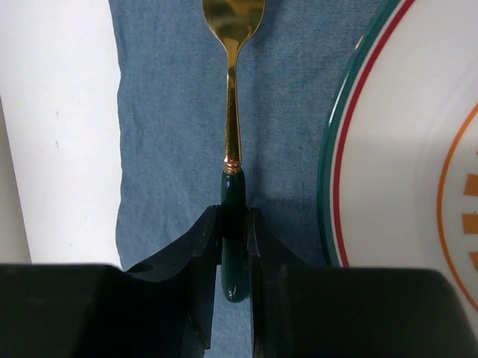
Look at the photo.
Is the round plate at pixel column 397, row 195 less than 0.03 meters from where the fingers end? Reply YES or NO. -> NO.
